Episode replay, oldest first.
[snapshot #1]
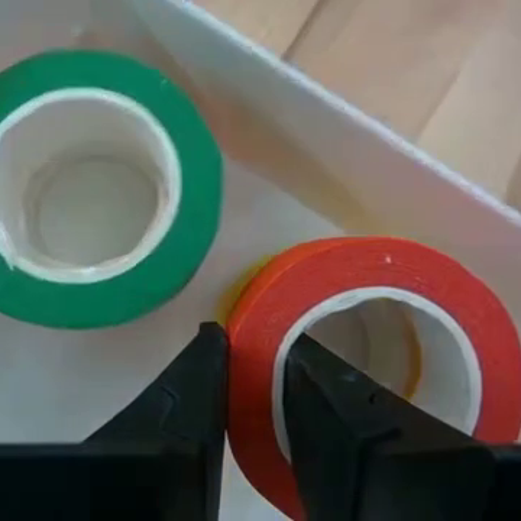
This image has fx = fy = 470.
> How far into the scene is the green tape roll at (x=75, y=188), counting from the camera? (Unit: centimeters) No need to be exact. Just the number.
14
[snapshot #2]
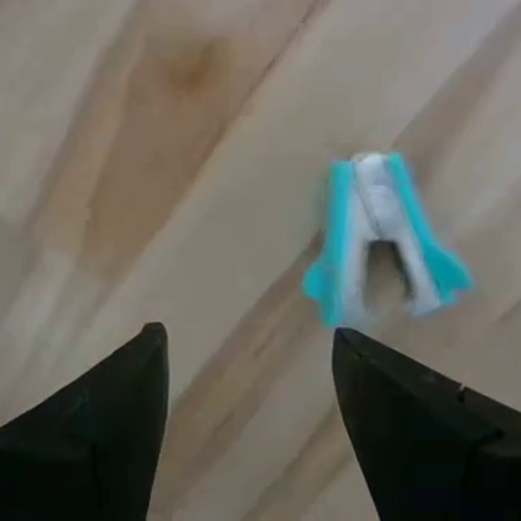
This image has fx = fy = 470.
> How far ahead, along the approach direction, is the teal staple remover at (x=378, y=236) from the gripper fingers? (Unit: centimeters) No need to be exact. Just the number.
5
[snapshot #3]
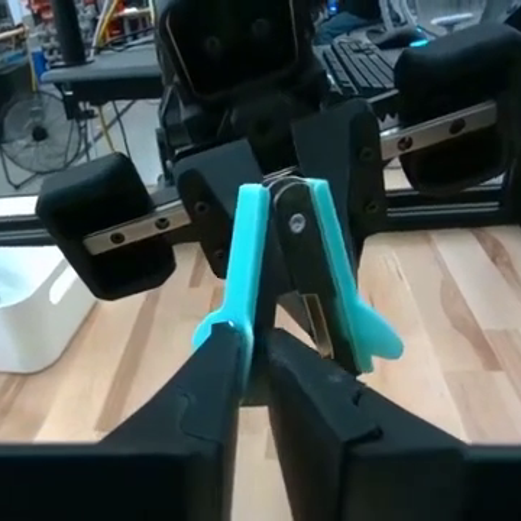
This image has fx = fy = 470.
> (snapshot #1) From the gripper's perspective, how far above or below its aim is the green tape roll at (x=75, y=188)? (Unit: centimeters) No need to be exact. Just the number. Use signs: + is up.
3
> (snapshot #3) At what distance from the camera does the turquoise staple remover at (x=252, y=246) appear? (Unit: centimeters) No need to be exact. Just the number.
11
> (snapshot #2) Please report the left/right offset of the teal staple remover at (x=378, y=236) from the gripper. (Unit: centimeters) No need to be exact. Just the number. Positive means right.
4
